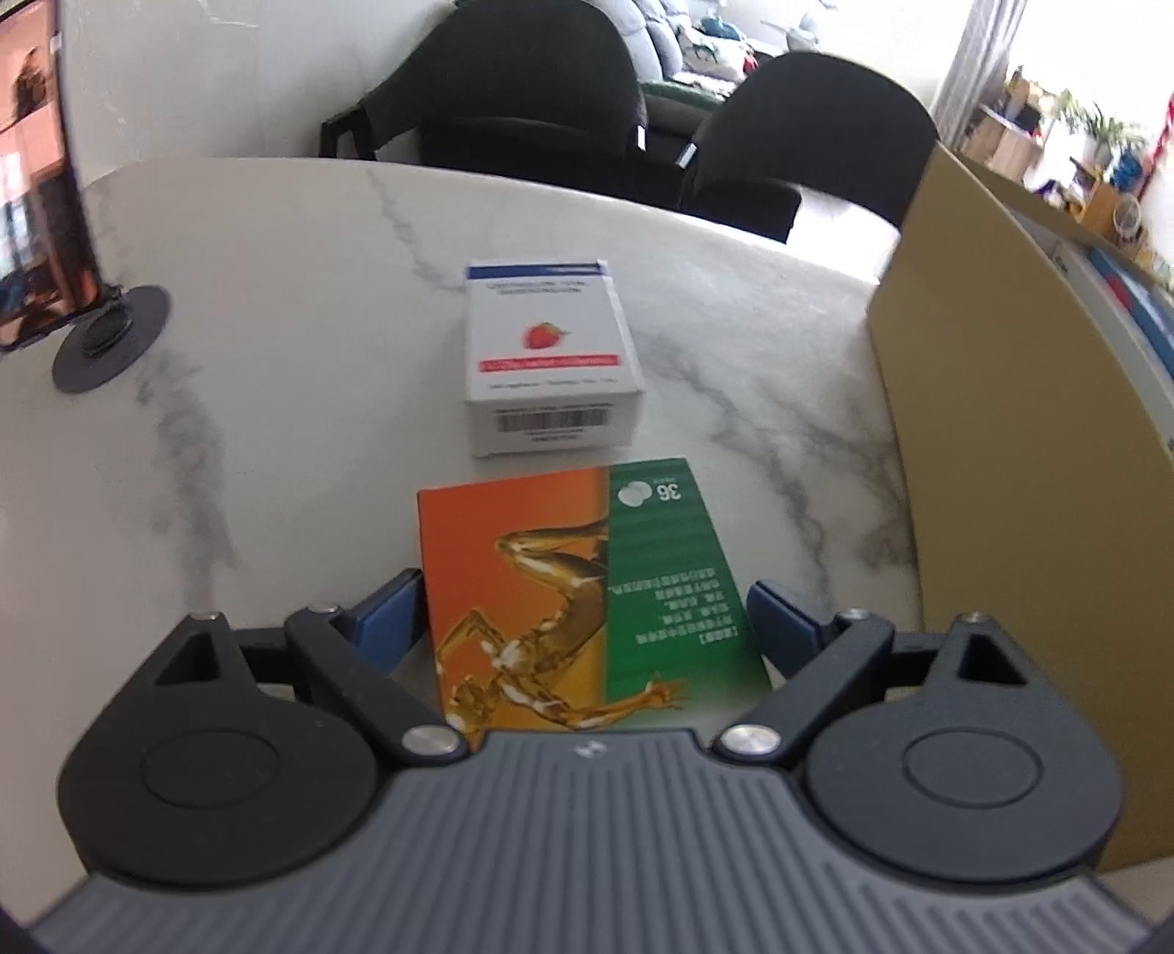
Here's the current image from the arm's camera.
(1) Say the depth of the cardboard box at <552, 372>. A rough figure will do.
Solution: 19 centimeters
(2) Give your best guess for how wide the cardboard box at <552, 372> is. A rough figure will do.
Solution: 6 centimeters
